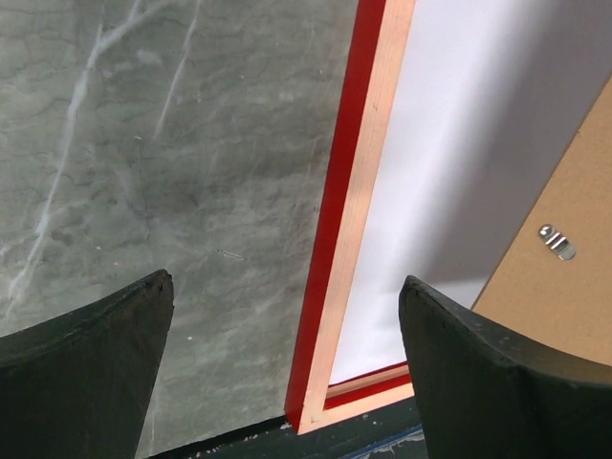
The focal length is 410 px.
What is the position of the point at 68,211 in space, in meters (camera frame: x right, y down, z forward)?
(-0.095, -0.007, 0.162)

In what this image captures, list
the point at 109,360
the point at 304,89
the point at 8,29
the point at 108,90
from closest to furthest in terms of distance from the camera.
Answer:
the point at 109,360 < the point at 8,29 < the point at 108,90 < the point at 304,89

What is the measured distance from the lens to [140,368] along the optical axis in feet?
0.385

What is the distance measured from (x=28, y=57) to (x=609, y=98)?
0.733 feet

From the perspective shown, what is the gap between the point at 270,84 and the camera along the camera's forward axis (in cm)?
18.1

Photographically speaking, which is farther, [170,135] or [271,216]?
[271,216]

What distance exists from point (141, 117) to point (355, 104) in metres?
0.094

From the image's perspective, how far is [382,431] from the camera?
1.150 ft

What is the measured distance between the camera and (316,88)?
0.193m

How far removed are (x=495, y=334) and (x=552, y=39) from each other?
9.58 inches

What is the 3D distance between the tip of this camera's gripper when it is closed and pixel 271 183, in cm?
6.7

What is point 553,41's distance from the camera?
25.7 cm

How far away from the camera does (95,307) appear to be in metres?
0.104

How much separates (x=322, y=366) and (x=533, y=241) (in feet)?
0.441

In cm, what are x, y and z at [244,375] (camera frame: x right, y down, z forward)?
(-3.7, 8.8, 24.7)

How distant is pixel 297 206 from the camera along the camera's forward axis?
0.215 meters

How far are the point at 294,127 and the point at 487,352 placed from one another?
0.464ft

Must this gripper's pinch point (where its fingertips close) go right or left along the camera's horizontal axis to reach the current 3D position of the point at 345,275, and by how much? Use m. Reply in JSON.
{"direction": "right", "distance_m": 0.029}

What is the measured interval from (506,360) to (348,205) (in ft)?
0.444

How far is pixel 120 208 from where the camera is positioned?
172 mm

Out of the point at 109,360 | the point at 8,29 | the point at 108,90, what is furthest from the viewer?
the point at 108,90

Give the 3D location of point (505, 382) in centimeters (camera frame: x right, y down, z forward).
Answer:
(3.5, 2.7, 7.2)

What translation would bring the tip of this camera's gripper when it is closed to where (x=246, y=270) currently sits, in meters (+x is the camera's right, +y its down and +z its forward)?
(-0.024, 0.003, 0.067)

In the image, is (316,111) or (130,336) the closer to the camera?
(130,336)

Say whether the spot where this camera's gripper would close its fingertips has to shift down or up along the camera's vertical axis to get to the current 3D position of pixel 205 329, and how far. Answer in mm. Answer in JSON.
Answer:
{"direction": "down", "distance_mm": 35}

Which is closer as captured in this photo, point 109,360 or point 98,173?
point 109,360

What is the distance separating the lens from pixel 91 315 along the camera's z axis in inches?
3.88
